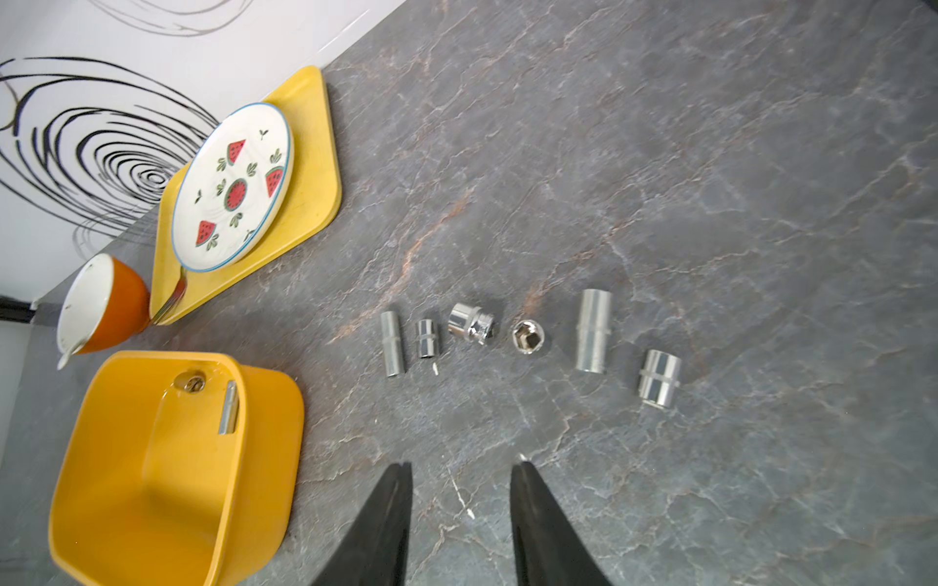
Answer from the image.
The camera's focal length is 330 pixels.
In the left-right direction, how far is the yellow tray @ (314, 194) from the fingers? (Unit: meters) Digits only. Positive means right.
-0.156
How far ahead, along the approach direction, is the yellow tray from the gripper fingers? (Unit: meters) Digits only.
0.290
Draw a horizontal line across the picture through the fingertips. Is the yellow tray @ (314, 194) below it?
no
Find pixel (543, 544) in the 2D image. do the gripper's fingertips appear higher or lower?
higher
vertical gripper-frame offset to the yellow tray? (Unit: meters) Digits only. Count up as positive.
0.020
